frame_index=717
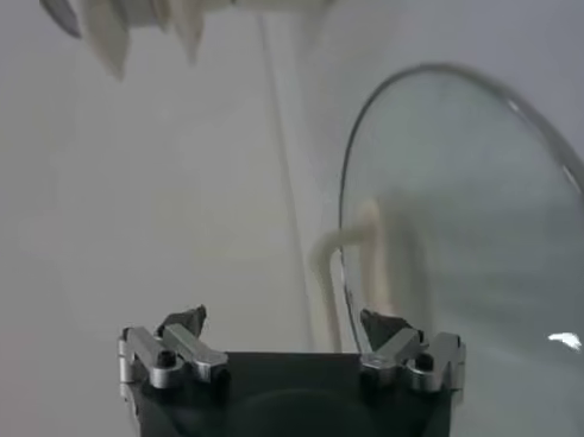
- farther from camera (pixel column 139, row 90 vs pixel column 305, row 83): Pixel column 139, row 90.
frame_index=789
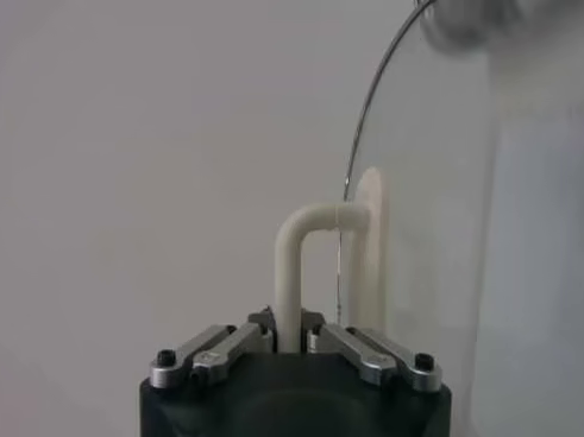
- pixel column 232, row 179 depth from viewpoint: 556 millimeters.
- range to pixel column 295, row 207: 566 millimeters.
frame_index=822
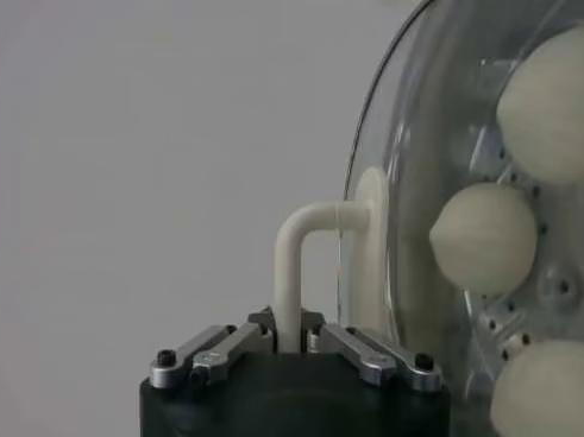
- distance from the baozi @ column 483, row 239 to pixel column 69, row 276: 481 millimeters.
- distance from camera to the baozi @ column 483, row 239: 230 millimeters.
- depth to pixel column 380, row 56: 533 millimeters.
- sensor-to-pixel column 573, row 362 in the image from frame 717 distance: 169 millimeters.
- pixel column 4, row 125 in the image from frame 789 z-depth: 523 millimeters.
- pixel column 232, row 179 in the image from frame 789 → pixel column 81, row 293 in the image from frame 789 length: 275 millimeters.
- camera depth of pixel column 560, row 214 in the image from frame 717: 164 millimeters.
